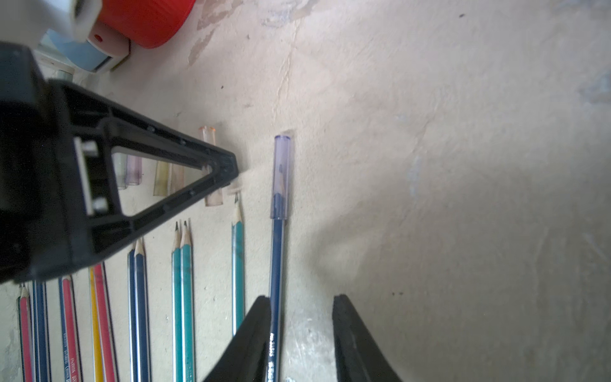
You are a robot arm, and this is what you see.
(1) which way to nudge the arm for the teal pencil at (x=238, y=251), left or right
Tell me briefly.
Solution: Easy: left.
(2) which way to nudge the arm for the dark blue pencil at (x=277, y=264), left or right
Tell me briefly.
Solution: Easy: left.
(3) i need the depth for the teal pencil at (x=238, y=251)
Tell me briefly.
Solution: Depth: 14.0 cm.
